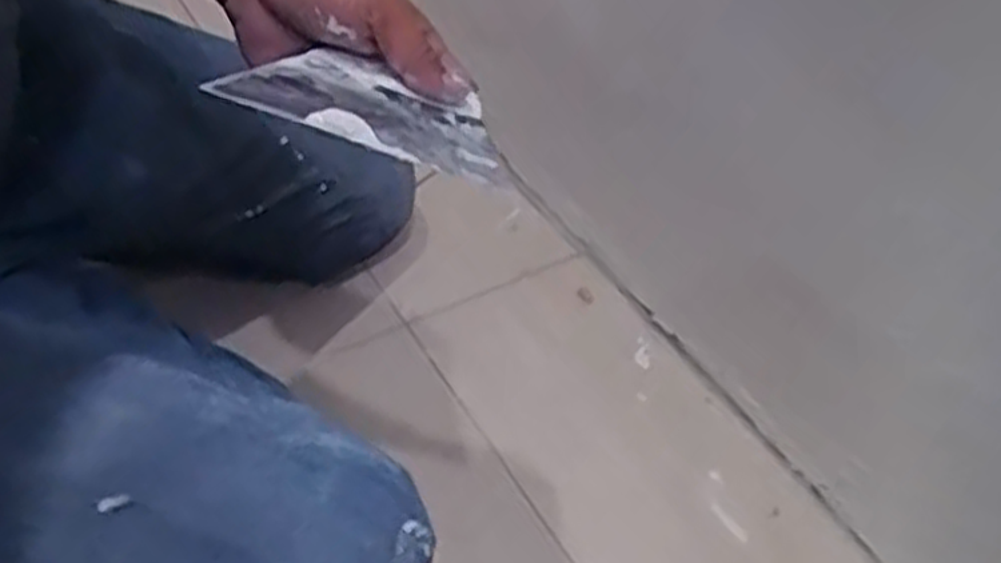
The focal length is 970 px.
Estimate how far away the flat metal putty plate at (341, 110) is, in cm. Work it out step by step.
Edge pixels: (201, 84), (512, 188)
Actual size: about 15.7 cm
Size in pixels = sqrt((512 - 201)^2 + (188 - 84)^2) = 328 px
Distance from the camera = focal length * actual size / size in pixels = 970 * 15.7 / 328 = 46.4 cm
